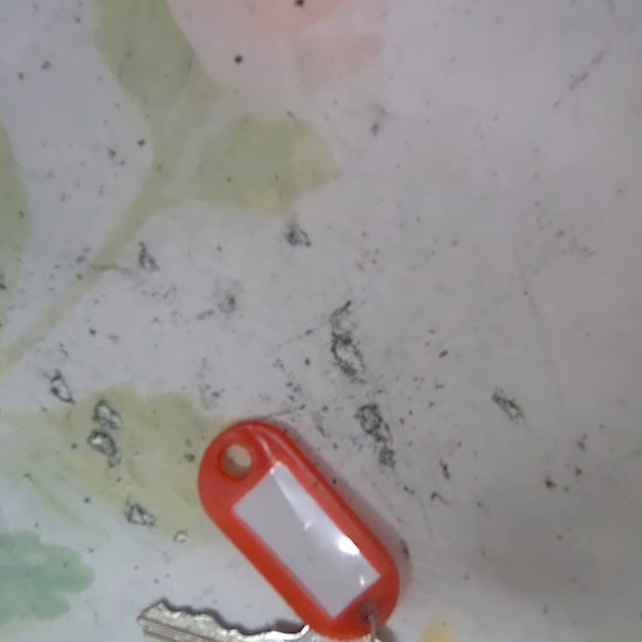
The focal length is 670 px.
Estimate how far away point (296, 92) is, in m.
0.123
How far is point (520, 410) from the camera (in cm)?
13.2
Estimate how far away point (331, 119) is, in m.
0.124
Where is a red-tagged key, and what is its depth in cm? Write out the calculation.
Pixel: (270, 499)
Edge pixels: (255, 568), (339, 495)
Size in the image = √((339 - 255)² + (568 - 495)²) = 111 px
Real size ≈ 2.2 cm
Distance = focal length · real size / size in the image = 670 · 2.2 / 111 = 13.3 cm
